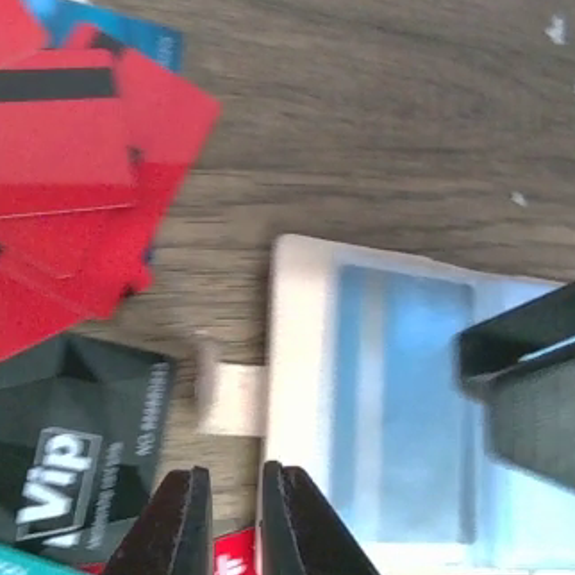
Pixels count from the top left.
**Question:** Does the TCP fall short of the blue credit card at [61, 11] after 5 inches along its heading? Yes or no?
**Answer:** Yes.

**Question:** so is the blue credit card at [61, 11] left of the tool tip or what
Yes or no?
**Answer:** Yes.

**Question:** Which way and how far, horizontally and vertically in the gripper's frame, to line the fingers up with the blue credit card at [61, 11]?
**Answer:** 2.3 inches to the left, then 1.9 inches up.

